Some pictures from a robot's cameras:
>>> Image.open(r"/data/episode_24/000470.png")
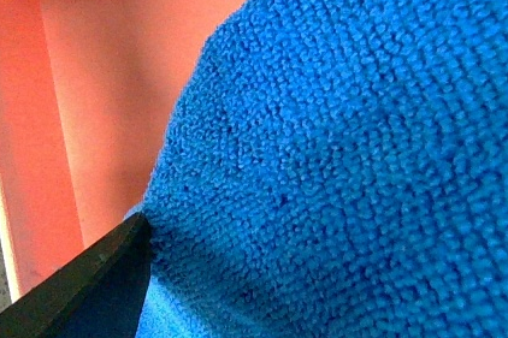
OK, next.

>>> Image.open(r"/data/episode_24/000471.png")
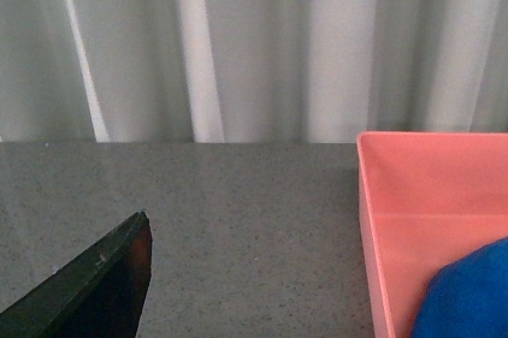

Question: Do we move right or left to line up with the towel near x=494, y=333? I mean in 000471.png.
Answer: right

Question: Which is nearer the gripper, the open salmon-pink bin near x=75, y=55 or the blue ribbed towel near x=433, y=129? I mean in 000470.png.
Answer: the blue ribbed towel

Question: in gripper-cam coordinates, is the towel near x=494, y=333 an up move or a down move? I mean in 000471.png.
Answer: down

